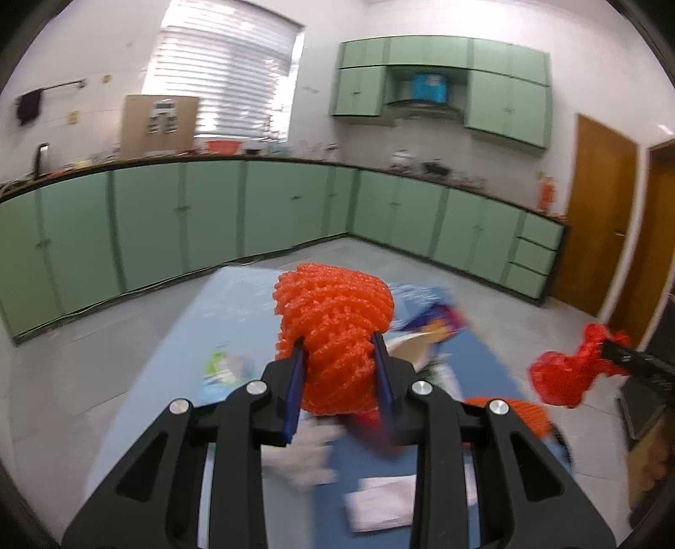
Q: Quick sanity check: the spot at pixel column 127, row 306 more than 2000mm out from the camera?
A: No
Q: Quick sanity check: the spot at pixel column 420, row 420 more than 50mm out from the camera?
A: Yes
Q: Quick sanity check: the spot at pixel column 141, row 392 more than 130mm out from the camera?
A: Yes
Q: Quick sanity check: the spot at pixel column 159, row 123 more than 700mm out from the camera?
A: Yes
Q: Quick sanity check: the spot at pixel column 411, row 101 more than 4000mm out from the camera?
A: No
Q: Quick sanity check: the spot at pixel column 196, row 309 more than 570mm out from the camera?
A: No
